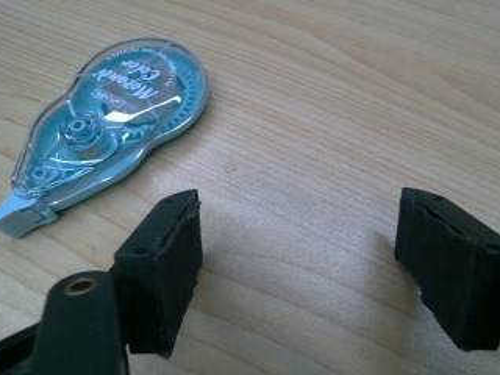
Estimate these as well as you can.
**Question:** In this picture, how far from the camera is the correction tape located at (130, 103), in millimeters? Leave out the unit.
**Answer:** 126

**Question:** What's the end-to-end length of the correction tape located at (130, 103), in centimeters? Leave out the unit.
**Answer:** 8.0

